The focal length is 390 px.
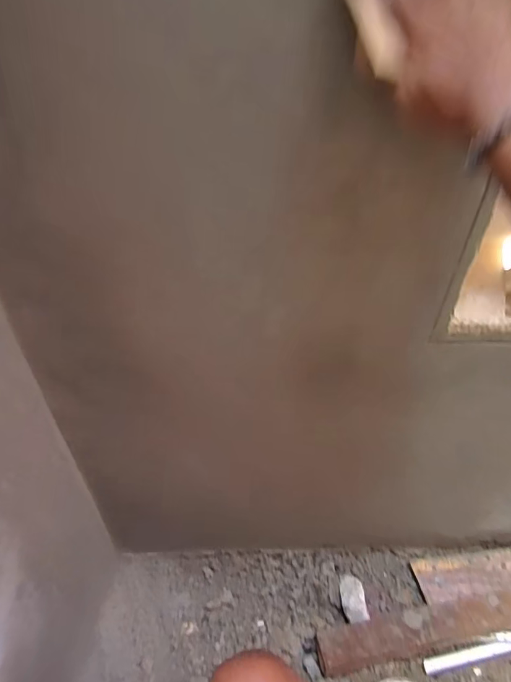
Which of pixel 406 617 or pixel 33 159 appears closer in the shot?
pixel 33 159

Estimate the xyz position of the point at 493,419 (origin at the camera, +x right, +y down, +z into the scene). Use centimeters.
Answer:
(38.5, 12.6, 63.3)

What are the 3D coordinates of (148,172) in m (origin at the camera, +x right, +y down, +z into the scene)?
(-0.106, -0.167, 0.387)

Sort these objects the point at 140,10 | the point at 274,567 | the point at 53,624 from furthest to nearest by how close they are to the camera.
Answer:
1. the point at 274,567
2. the point at 53,624
3. the point at 140,10

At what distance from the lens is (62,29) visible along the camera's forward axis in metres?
0.32

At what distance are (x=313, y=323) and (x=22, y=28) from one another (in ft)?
1.28

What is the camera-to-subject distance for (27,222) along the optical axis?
39.8 cm

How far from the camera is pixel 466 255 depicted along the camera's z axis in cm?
43.7

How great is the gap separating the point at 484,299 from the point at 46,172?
52.3 centimetres

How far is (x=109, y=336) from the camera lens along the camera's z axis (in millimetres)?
496

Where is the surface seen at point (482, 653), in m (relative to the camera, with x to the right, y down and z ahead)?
(0.433, 0.597, 0.749)

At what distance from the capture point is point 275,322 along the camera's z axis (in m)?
0.49

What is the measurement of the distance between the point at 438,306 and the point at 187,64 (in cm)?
37.0

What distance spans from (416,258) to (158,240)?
0.944 feet

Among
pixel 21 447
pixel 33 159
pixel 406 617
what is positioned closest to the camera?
pixel 33 159

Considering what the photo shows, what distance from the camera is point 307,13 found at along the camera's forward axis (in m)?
0.30

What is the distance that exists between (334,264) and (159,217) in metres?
0.20

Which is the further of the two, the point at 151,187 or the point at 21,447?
the point at 21,447

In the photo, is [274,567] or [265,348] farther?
[274,567]

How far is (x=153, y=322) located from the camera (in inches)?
19.21

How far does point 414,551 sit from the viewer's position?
2.889 feet

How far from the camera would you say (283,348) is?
0.51m

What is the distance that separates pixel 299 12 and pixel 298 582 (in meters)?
0.91
